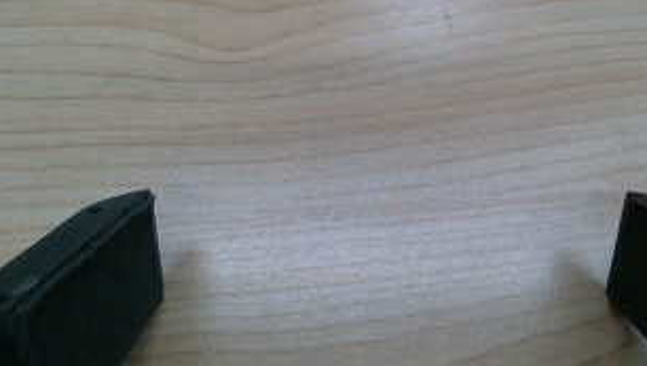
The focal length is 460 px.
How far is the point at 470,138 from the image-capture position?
118 mm

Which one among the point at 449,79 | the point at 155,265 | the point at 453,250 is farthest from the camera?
the point at 449,79

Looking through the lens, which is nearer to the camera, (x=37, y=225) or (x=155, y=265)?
(x=155, y=265)

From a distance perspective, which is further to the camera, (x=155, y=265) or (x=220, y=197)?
(x=220, y=197)

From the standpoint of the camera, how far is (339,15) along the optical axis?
13.8cm

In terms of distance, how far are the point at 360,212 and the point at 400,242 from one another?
1.2 cm

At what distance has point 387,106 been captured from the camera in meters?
0.123

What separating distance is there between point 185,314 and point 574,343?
0.084 m

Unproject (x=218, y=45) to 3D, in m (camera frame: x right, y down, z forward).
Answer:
(-0.030, -0.040, 0.135)

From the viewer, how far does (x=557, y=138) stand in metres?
0.117

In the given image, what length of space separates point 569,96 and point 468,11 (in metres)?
0.039

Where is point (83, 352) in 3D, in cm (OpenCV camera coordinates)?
(-3.4, 2.4, 6.5)

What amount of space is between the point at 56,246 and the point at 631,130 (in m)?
0.131

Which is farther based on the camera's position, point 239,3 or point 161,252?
point 239,3

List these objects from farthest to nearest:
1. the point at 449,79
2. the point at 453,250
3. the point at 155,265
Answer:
the point at 449,79
the point at 453,250
the point at 155,265

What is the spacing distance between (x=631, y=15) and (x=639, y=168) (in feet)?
0.171

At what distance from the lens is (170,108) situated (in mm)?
126

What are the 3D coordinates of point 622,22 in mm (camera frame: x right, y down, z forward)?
(89, -48, 132)

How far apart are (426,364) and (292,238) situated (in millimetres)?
40

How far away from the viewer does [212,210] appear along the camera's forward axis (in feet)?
0.368

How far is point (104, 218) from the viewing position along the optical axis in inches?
2.94

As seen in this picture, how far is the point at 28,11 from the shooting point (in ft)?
0.472

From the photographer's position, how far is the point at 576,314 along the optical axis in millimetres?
97
